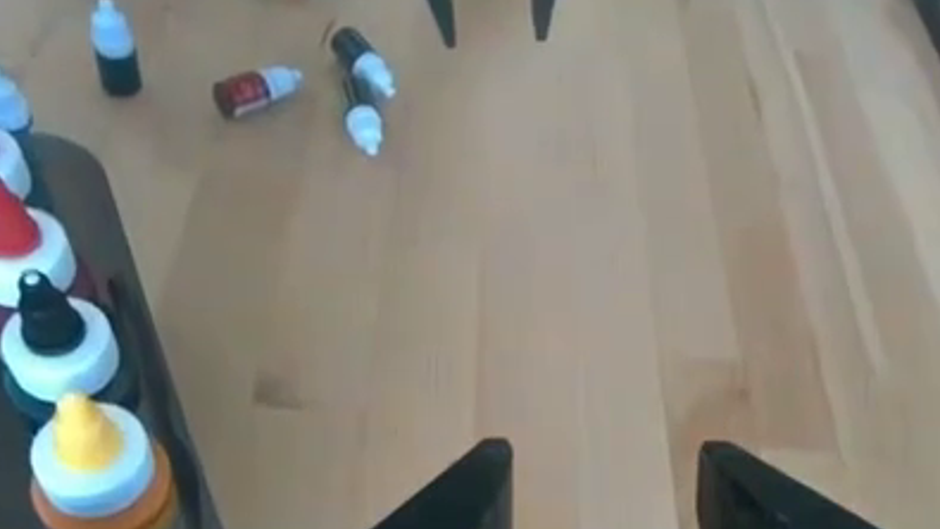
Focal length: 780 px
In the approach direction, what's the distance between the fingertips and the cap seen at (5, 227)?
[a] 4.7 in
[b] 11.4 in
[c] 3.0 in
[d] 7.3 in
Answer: a
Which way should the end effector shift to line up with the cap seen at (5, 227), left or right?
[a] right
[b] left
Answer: b
